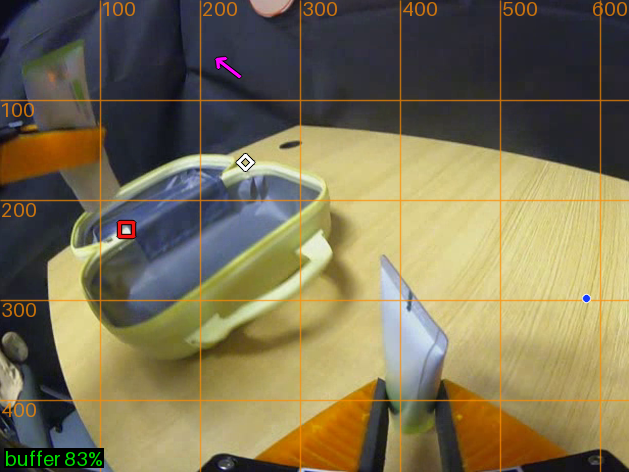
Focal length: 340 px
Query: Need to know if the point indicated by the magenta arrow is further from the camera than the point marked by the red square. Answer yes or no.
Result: yes
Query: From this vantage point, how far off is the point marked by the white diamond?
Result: 712 mm
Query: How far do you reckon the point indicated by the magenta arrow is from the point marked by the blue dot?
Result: 1084 mm
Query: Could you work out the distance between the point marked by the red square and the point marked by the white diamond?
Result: 394 mm
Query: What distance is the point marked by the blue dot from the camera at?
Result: 213 mm
